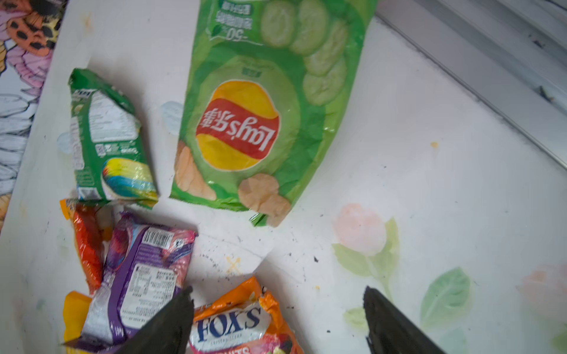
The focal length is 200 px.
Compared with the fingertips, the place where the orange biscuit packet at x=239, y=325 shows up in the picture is lower.
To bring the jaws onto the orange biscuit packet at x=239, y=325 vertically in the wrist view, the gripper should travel 11cm down.
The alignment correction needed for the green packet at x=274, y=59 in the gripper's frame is 0cm left and 10cm up.
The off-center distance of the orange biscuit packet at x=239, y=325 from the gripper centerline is 3cm left.
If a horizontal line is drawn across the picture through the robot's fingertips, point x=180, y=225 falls above it.
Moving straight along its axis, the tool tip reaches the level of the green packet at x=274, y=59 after 13cm.
